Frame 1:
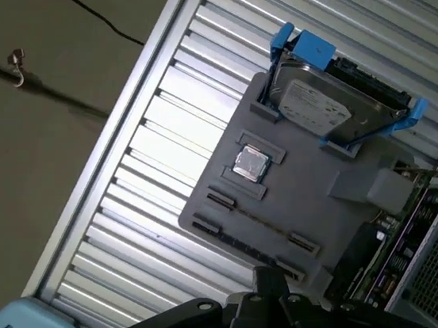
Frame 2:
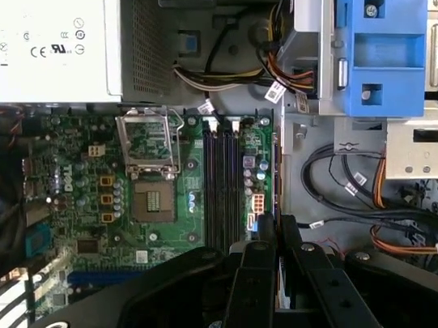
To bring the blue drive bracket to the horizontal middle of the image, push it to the left.
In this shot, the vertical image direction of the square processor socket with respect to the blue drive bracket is down.
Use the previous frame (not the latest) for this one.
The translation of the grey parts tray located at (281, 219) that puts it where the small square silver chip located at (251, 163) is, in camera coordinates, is 1.4 inches left, 2.5 inches up and 0.5 inches back.
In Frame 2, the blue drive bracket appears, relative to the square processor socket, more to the right.
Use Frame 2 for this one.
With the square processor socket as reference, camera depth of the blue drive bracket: closer.
